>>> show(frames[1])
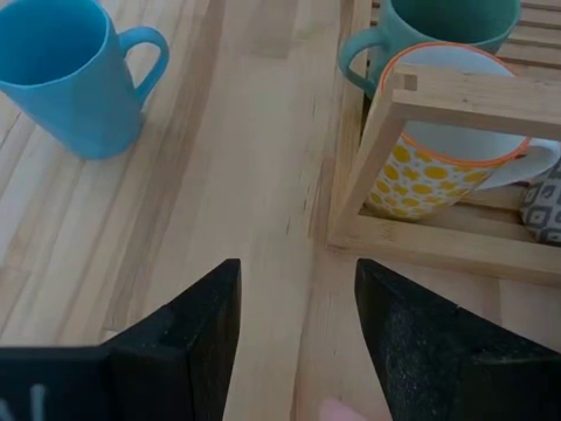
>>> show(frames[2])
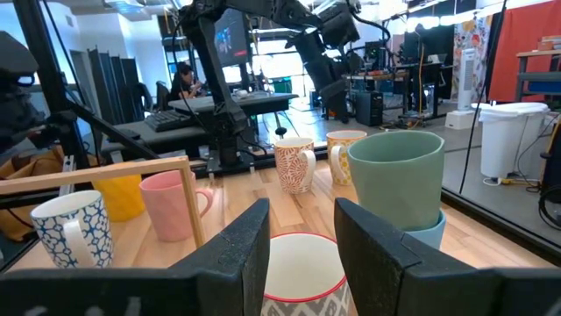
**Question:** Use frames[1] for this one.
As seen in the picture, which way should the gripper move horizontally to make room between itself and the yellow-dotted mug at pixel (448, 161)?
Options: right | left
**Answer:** left

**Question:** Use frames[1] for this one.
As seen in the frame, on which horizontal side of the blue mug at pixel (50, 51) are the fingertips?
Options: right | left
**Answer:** right

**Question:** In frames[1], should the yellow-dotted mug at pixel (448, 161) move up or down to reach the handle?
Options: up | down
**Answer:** up

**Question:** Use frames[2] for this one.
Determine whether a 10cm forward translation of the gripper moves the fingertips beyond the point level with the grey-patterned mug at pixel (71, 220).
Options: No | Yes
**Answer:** No

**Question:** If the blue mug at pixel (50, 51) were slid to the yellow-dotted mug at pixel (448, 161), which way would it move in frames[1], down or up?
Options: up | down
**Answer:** down

